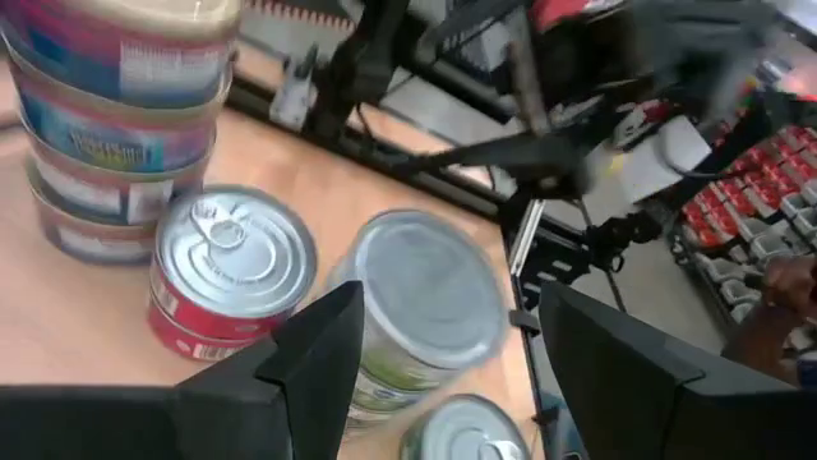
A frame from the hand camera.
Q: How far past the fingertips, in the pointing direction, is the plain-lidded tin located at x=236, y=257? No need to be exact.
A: 4 inches
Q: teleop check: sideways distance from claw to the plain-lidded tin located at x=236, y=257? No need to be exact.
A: left by 4 inches
